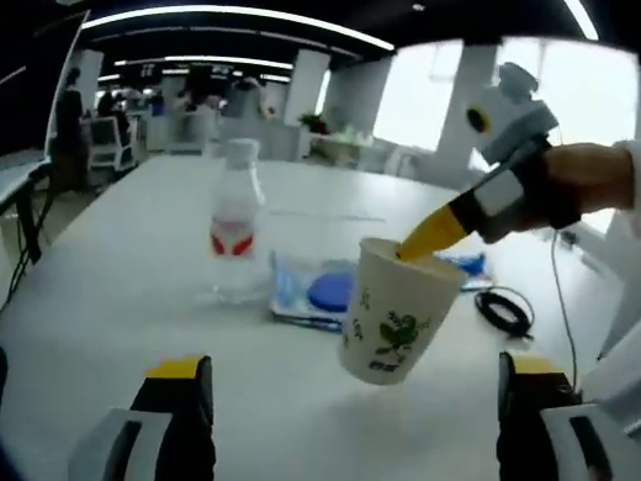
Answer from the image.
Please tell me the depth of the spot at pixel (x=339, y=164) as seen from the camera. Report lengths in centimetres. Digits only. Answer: 336.0
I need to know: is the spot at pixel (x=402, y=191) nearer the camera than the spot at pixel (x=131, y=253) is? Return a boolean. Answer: false
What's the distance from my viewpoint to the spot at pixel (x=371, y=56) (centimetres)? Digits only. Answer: 422.8
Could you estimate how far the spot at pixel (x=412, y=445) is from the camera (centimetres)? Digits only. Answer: 15.8
